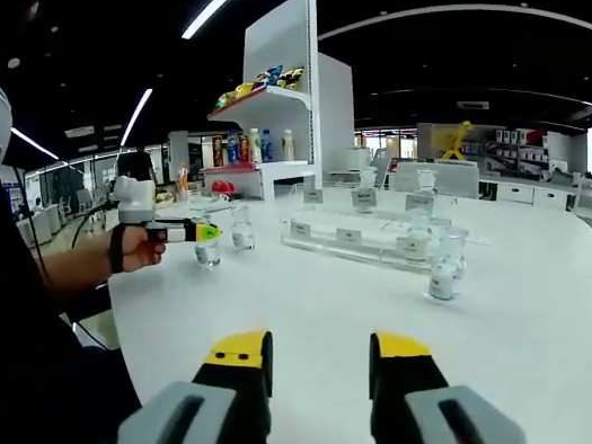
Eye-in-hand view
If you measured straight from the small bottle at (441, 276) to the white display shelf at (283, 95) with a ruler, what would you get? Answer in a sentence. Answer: Taking depth into account, the small bottle at (441, 276) and the white display shelf at (283, 95) are 1.079 m apart.
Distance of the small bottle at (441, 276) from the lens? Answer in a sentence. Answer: Relative to the camera, the small bottle at (441, 276) sits at a depth of 0.240 m.
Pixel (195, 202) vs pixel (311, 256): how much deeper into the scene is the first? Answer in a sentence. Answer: The distance from the camera to pixel (195, 202) exceeds that to pixel (311, 256) by 0.738 m.
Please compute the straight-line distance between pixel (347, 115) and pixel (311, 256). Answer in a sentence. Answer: Pixel (311, 256) lies at a distance from pixel (347, 115) of about 3.503 m.
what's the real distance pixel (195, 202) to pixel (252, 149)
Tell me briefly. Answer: Pixel (195, 202) and pixel (252, 149) sit about 0.408 m from each other.
